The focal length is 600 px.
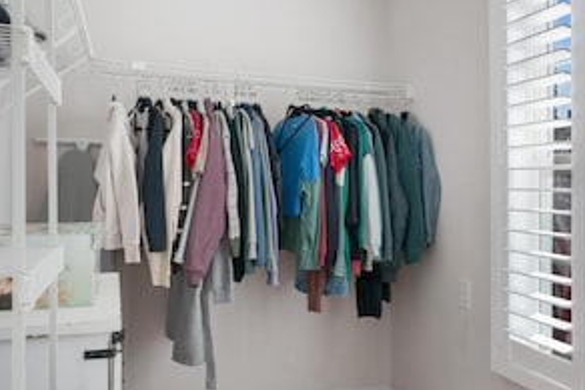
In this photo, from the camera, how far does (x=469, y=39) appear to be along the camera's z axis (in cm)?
265

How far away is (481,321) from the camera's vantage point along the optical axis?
2.57 m

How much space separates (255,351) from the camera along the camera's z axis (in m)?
3.34

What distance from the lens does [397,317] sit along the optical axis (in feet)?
11.2

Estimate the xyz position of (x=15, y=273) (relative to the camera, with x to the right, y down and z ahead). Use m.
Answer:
(-0.39, 0.11, 0.94)

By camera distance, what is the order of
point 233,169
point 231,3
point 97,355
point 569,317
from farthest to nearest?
point 231,3
point 233,169
point 569,317
point 97,355

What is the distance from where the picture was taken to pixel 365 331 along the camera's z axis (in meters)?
3.50

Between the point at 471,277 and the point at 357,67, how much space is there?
4.87ft

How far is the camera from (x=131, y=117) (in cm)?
287

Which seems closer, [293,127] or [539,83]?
[539,83]

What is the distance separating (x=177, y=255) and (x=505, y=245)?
1.42 m

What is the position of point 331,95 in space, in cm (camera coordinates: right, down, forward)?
(24, -56, 337)

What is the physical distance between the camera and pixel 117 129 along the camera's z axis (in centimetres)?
272

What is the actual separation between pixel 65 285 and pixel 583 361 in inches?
62.9

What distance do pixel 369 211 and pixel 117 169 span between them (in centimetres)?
114

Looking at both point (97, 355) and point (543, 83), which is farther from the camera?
point (543, 83)

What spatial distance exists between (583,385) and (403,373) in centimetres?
157

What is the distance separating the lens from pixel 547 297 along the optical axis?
201 centimetres

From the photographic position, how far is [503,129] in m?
2.31

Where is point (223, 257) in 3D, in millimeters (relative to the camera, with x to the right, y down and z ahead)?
(-302, 288, 2860)

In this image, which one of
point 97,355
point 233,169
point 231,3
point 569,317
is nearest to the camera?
point 97,355

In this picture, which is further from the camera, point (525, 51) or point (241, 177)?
point (241, 177)

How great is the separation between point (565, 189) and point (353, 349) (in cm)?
185
